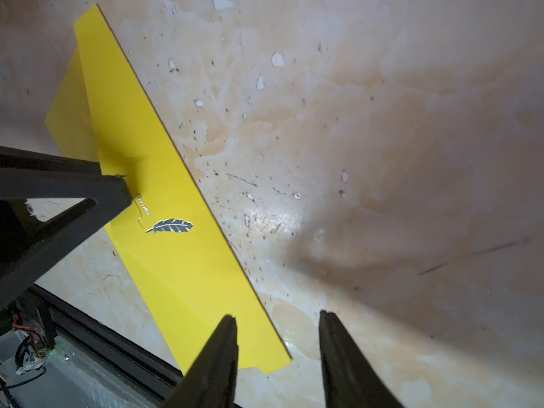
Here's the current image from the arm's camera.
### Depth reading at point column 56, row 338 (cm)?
31.2 centimeters

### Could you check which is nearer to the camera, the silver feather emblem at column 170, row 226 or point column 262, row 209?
point column 262, row 209

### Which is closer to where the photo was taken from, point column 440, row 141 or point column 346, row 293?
point column 440, row 141

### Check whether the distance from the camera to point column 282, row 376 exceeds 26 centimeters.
no

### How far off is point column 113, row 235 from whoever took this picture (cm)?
18.5 centimeters

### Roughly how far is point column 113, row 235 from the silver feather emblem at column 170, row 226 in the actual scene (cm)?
6.9 centimeters

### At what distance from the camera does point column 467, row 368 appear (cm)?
9.4 centimeters

